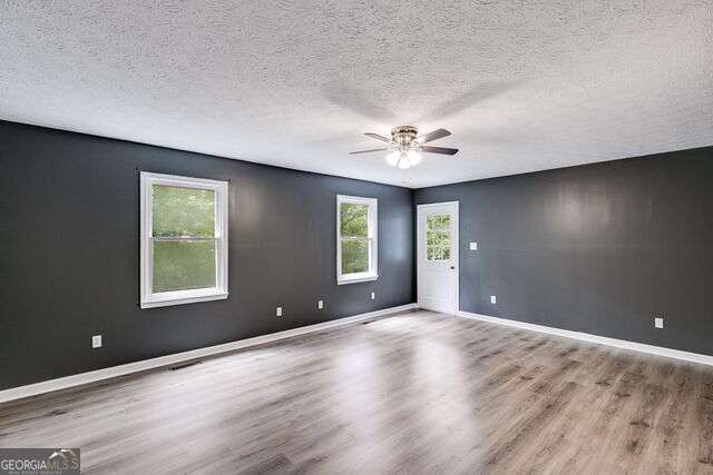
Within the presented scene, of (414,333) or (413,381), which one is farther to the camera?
(414,333)

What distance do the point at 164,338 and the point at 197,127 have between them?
2413 millimetres

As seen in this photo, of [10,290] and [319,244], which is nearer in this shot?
[10,290]

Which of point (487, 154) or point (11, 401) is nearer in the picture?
point (11, 401)

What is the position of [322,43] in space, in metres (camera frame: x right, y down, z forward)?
(-0.19, -1.07, 1.87)

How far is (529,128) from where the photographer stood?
10.7 ft

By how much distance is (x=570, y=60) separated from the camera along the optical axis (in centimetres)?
204

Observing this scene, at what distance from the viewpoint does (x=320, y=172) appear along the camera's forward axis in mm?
5355

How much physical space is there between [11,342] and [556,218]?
6582 mm

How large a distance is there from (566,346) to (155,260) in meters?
5.30

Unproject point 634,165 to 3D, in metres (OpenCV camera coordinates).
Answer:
(3.63, -0.95, 4.40)

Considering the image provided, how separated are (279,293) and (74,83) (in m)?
3.26

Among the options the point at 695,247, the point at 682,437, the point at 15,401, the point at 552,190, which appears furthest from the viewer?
the point at 552,190

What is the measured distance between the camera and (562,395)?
10.2 ft

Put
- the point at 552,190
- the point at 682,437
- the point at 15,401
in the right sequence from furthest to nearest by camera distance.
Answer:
1. the point at 552,190
2. the point at 15,401
3. the point at 682,437

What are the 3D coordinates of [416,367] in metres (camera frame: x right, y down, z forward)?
(0.67, 1.45, 3.76)

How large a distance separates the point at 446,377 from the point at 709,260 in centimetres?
338

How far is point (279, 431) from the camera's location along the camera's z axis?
2.52m

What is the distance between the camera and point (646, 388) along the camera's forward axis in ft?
10.6

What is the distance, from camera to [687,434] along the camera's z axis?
2.49 meters

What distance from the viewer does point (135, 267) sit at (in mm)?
3707

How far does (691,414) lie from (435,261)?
422 centimetres

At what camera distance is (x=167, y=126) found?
3.22 metres
